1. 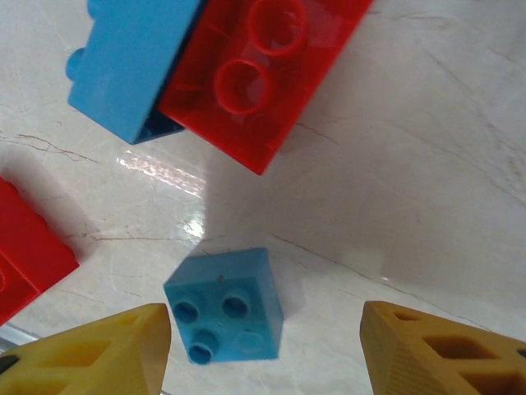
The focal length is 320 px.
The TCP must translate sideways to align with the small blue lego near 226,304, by 1.2 cm left.
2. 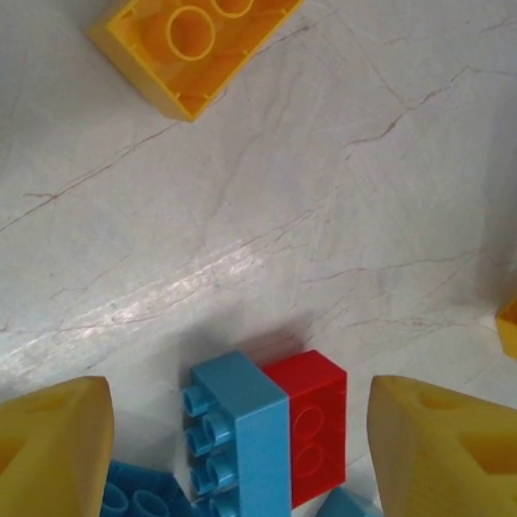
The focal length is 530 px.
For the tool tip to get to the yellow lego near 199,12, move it 0.9 cm left, 5.9 cm up and 7.0 cm forward.
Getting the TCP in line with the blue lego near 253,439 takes 0.5 cm right and 6.0 cm down.
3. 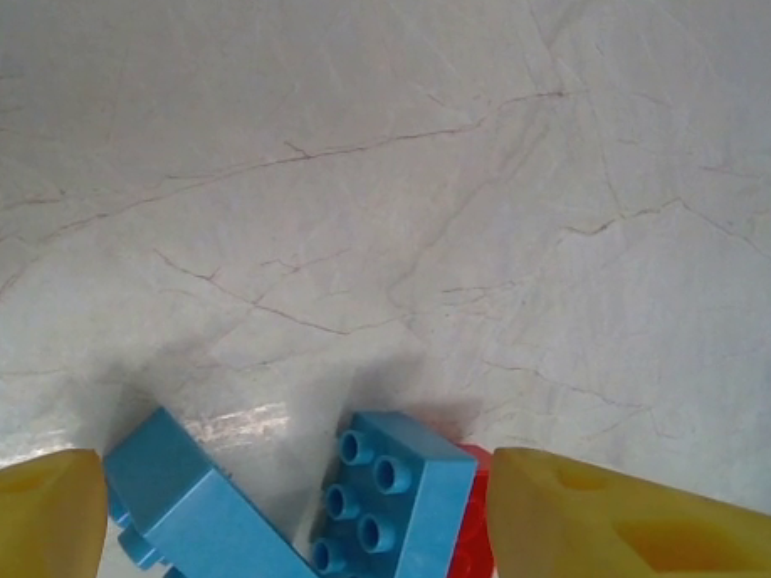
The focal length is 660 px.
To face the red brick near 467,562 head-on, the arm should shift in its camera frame down.
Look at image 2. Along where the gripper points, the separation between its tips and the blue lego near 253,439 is 4.3 cm.
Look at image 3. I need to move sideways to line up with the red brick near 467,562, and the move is 5.2 cm right.
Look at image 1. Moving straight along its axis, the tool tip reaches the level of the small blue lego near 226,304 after 0.7 cm.
